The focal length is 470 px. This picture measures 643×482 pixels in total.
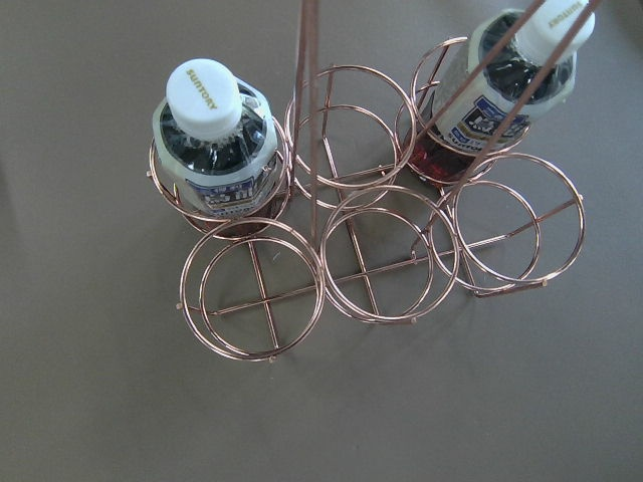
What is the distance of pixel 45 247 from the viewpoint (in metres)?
0.390

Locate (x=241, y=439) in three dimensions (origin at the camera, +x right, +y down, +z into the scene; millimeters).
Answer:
(-64, 155, 370)

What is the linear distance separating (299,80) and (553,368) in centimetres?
33.6

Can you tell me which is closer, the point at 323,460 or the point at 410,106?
the point at 410,106

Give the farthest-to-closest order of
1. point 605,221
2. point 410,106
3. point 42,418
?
1. point 605,221
2. point 42,418
3. point 410,106

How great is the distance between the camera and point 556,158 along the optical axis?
1.421ft

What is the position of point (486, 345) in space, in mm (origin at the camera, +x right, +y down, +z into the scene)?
(139, 87, 396)

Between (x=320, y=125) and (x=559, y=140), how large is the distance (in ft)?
0.732

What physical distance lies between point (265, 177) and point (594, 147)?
0.342 m

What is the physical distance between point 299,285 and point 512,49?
0.789 feet

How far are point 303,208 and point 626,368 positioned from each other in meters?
0.309

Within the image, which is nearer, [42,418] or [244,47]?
[42,418]

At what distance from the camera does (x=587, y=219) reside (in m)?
0.423

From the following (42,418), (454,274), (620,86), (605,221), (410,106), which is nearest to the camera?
(454,274)

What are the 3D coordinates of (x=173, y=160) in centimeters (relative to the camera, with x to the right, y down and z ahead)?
(-7.2, -4.0, 22.6)

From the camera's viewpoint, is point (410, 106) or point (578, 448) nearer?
point (410, 106)

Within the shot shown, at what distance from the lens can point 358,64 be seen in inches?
17.28

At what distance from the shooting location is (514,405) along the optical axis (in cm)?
38.7

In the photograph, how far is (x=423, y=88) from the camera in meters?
0.373

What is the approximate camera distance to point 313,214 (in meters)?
0.409

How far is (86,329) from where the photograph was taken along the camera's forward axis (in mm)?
380

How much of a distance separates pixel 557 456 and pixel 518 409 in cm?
4.7

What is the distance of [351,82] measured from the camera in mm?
435
